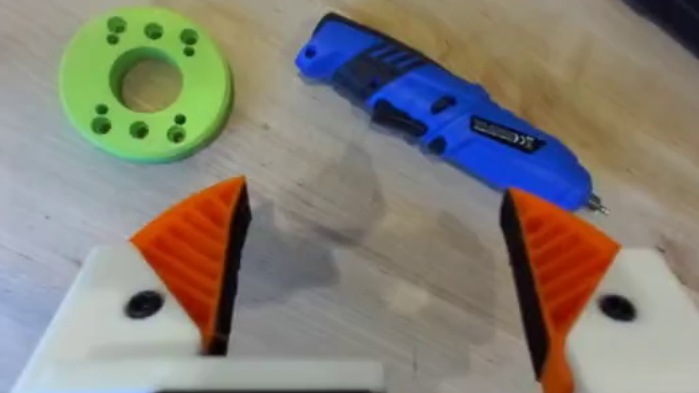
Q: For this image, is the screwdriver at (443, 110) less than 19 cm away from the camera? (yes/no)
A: no
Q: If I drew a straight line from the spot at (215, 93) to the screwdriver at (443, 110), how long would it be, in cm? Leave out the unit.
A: 13.3
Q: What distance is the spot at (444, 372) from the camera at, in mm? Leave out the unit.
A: 317
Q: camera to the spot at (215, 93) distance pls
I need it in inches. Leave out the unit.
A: 11.2
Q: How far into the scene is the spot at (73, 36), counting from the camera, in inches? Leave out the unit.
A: 11.4
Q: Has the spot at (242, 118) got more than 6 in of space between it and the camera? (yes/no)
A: yes
